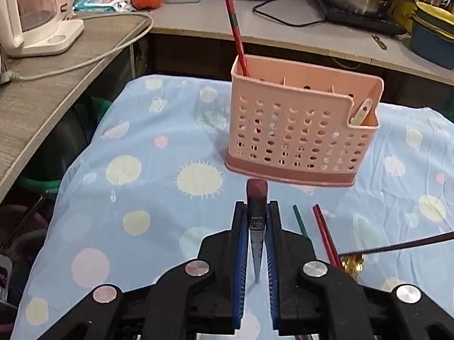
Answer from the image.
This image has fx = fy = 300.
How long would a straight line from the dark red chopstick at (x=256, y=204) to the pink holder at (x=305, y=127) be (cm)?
24.5 cm
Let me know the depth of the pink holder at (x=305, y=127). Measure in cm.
35.1 cm
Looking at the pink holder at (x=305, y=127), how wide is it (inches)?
7.0 in
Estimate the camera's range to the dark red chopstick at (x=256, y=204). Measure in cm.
11.5 cm
